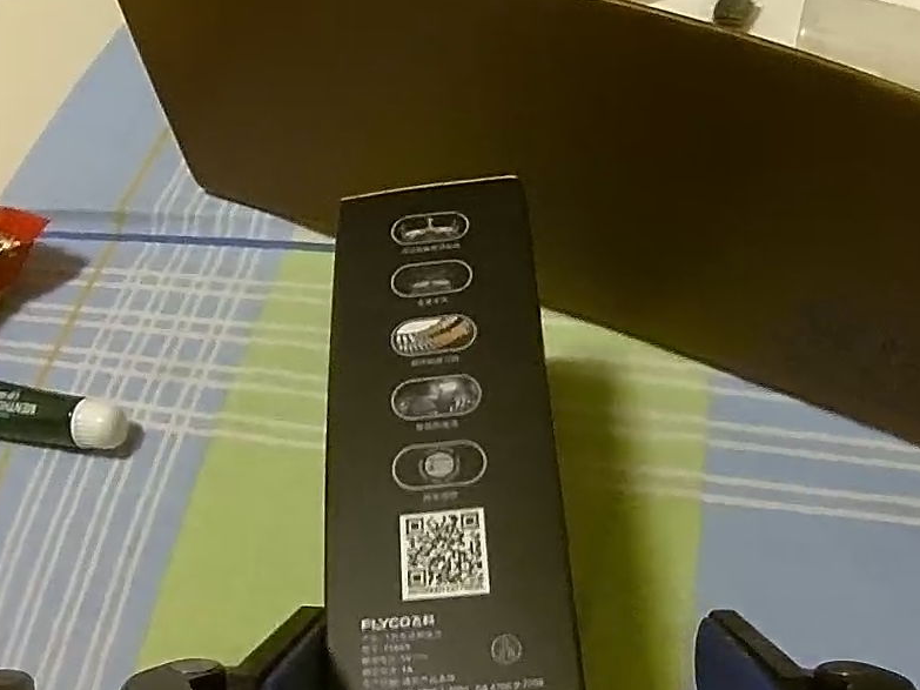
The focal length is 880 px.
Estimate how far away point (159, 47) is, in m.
0.244
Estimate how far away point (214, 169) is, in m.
0.295
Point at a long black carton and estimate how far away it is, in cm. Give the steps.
Position in the image: (454, 450)
Edge pixels: (326, 506), (558, 482)
Apparent span = sqrt((558 - 326)^2 + (506 - 482)^2) = 233 px
Real span: about 3.9 cm
Depth = focal length * real span / apparent span = 880 * 3.9 / 233 = 14.7 cm
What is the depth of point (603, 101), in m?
0.191
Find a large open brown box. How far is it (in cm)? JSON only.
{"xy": [753, 215], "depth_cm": 20.0}
